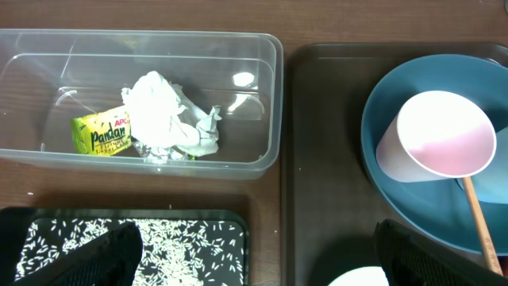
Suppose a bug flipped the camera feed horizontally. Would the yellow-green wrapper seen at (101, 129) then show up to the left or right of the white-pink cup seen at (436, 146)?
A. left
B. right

B.

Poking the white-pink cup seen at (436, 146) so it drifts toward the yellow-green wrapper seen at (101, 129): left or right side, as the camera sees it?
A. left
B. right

B.

